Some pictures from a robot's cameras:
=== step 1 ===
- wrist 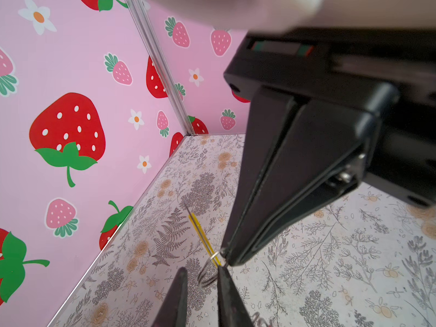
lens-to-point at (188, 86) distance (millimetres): 726
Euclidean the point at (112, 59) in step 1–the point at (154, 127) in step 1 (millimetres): 237
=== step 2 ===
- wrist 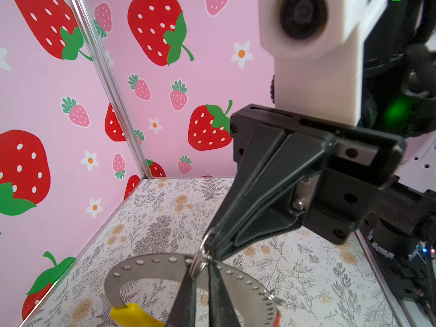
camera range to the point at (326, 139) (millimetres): 109
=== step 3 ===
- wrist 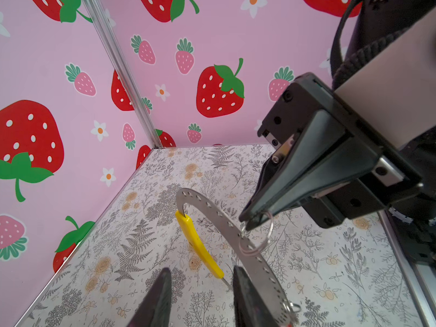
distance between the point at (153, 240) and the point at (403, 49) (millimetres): 496
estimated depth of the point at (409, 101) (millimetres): 102
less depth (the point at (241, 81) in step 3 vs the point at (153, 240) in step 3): point at (153, 240) in step 3
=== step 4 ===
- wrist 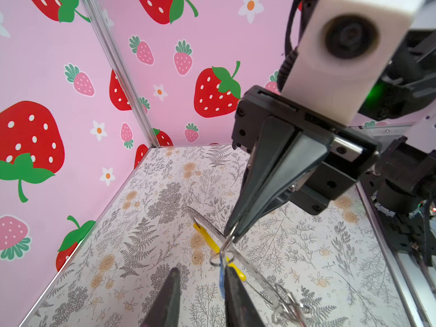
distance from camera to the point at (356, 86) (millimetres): 115
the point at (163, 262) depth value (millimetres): 413
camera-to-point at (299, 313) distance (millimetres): 307
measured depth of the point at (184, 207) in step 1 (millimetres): 524
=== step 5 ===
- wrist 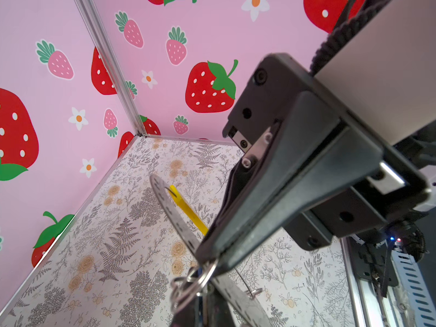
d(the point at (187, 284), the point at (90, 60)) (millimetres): 717
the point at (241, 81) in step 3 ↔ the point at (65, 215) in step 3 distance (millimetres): 652
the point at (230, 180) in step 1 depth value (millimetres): 549
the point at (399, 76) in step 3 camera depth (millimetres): 99
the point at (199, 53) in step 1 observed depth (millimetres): 626
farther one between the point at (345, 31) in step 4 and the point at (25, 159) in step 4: point at (25, 159) in step 4
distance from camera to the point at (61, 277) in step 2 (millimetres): 460
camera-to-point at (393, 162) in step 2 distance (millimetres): 104
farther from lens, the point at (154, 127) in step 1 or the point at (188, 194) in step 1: point at (154, 127) in step 1
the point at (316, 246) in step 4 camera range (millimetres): 392
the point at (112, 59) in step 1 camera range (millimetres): 540
